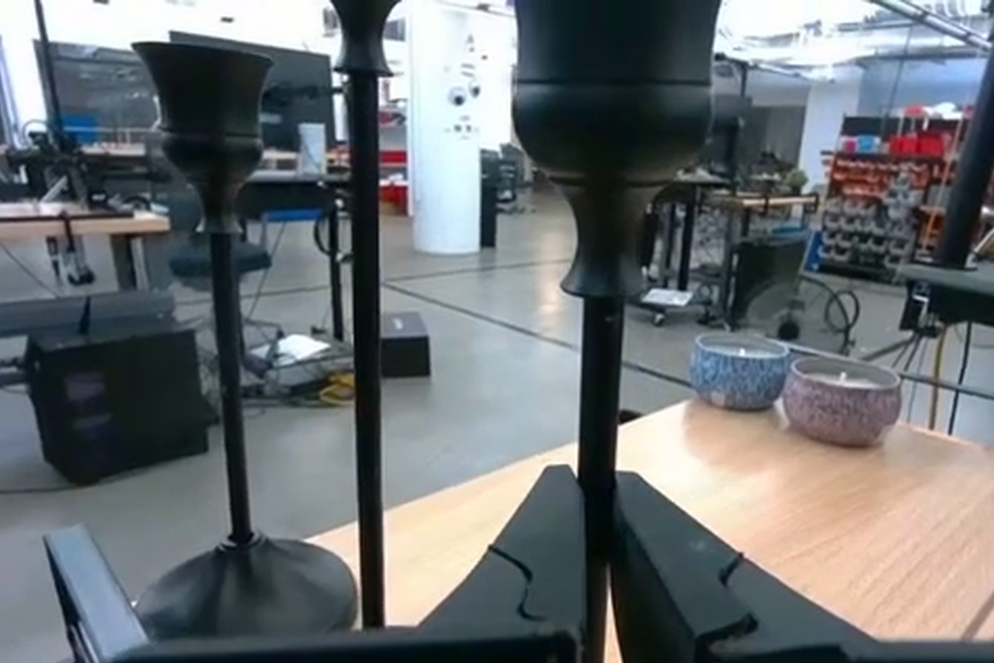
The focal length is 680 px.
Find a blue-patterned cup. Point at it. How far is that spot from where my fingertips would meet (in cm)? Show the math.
Where the fingertips would meet: pixel (606, 501), depth: about 11.0 cm
Blue-patterned cup: pixel (739, 362), depth: about 40.8 cm
Ahead = object depth - fingertip depth = 40.8 - 11.0 = 29.8 cm
Right of the fingertips: about 10.8 cm
Down from the fingertips: about -3.1 cm
Distance = sqrt(ahead^2 + right^2 + down^2) = sqrt(29.8^2 + 10.8^2 + (-3.1)^2) = 31.8 cm
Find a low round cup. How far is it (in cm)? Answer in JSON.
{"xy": [842, 394], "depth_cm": 36.0}
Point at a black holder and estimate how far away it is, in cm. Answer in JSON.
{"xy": [266, 586], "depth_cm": 20.3}
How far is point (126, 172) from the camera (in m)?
3.36
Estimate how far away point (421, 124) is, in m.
5.82
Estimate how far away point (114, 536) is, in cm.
233.3
